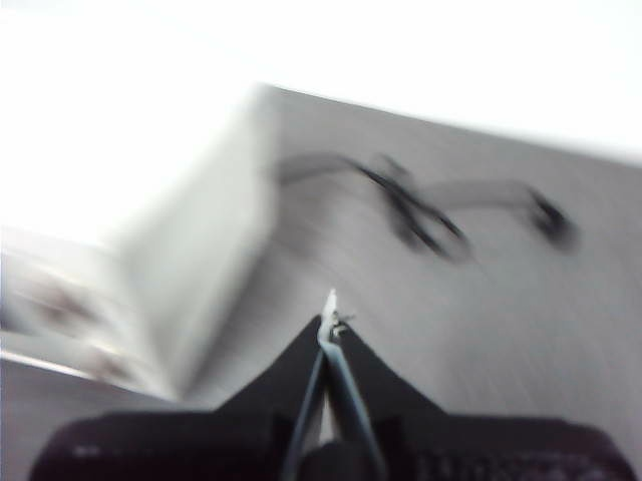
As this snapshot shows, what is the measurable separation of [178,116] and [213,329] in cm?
20.1

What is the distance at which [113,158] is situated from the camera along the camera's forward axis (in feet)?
0.820

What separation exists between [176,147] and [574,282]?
410 millimetres

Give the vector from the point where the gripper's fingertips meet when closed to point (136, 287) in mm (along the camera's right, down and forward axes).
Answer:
(-101, 0, 106)

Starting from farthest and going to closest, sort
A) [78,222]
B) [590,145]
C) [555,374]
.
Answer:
[590,145]
[555,374]
[78,222]

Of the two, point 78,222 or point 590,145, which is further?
point 590,145

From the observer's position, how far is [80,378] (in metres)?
0.371

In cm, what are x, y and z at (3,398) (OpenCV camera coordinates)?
(-25.6, 12.6, 35.5)

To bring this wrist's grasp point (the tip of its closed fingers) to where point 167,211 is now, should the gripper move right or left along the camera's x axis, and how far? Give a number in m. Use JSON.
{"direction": "left", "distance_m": 0.087}

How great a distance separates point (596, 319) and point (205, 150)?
394 mm

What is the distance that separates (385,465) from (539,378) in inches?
15.04

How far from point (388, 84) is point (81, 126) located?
18.45 inches

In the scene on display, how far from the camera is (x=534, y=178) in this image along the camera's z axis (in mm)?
579

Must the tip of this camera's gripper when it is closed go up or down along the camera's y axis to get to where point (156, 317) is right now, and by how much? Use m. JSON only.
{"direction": "down", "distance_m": 0.021}

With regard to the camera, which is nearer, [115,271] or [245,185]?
[115,271]

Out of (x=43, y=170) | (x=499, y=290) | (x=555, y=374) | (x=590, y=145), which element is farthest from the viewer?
(x=590, y=145)

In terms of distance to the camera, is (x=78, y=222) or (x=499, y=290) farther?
(x=499, y=290)

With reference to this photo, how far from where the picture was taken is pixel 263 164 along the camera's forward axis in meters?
0.386

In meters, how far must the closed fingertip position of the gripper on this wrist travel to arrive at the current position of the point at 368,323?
0.296

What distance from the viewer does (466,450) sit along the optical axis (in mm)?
53

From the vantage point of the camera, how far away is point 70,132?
0.263 m

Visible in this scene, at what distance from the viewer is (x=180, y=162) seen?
0.253 meters

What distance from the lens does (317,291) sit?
0.444 m

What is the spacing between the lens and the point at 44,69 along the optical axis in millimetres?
306

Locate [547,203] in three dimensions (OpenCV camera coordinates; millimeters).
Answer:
(235, -38, 490)

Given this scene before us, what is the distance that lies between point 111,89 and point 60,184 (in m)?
0.096

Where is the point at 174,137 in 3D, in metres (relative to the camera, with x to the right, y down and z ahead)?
(-0.091, -0.060, 0.268)
